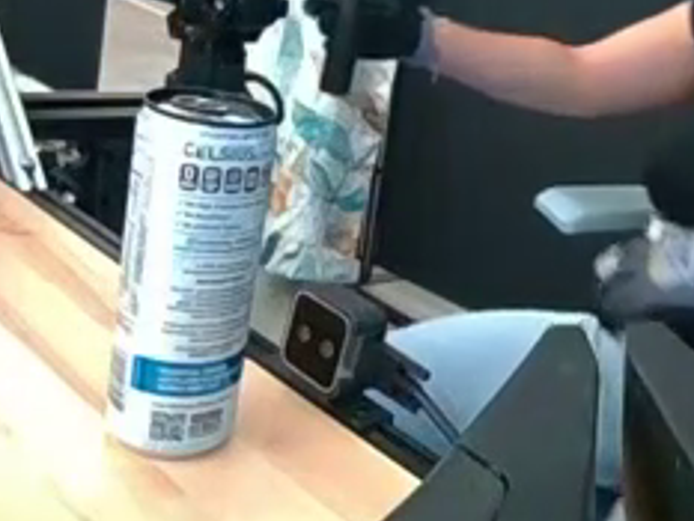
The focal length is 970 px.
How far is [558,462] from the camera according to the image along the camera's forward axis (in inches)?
2.79

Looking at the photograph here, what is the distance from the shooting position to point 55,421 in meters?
0.473

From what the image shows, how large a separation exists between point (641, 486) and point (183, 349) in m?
0.362

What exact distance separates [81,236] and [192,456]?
25.1cm

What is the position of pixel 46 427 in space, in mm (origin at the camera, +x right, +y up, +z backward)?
(-132, -74, -468)

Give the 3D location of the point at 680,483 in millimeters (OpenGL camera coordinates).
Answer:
(26, -17, -72)

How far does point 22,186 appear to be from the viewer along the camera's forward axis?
0.714m

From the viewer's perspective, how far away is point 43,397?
0.491 meters

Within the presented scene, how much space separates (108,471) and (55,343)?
0.115 metres

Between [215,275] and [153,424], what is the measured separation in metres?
0.074

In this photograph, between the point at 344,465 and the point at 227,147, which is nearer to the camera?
the point at 227,147

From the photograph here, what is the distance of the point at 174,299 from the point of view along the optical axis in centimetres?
42.8

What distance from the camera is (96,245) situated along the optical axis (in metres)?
0.660

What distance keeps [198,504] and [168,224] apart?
0.393ft

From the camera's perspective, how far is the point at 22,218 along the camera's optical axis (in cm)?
68.2

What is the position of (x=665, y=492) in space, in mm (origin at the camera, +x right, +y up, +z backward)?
(26, -19, -78)

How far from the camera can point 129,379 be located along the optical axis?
1.462 ft

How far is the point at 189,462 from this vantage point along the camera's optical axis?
17.99 inches

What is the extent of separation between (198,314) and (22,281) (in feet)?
0.670
